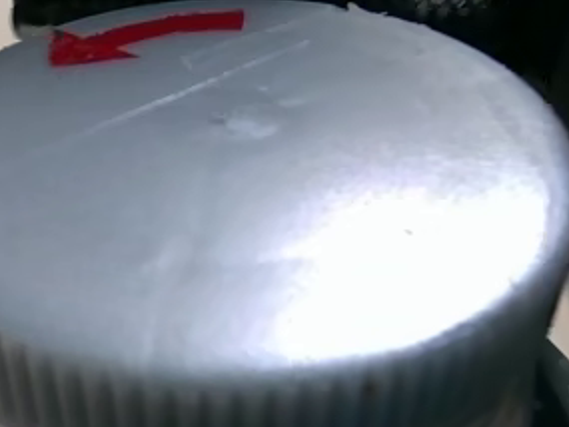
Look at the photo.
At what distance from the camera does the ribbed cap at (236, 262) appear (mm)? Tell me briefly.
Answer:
Looking through the camera, the ribbed cap at (236, 262) is about 62 millimeters away.
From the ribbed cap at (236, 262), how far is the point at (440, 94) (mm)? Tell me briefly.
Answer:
The ribbed cap at (236, 262) and the point at (440, 94) sit about 29 millimeters from each other.
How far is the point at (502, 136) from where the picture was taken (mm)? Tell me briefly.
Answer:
The point at (502, 136) sits 74 millimeters from the camera.
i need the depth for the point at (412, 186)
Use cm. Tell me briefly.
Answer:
Relative to the camera, the point at (412, 186) sits at a depth of 6.9 centimeters.
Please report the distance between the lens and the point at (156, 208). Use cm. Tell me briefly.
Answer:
The distance between the lens and the point at (156, 208) is 6.6 centimeters.
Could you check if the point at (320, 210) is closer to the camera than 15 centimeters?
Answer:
Yes
